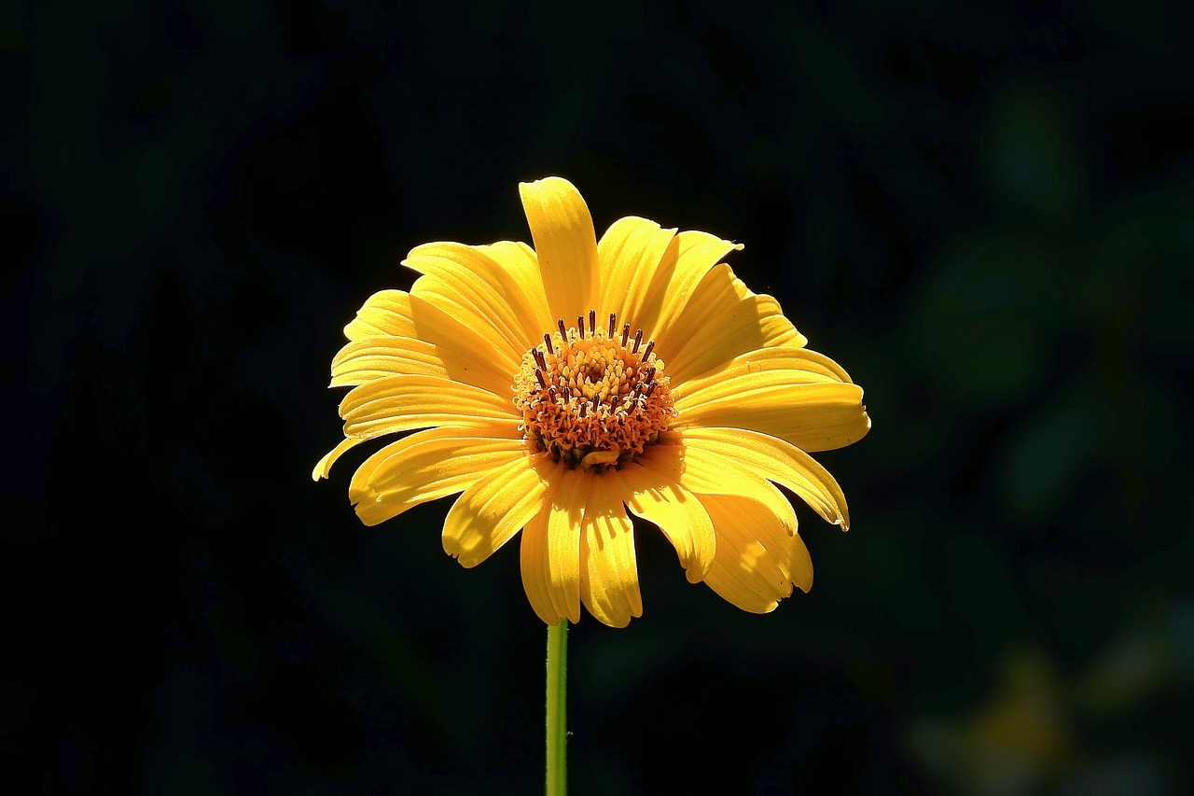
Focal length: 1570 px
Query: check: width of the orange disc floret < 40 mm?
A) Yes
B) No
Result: A
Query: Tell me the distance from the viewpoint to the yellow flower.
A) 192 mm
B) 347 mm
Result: A
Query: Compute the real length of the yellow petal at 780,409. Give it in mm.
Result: 23 mm
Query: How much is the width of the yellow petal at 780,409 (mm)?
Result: 8 mm
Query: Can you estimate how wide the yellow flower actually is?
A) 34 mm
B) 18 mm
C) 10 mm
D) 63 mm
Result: D
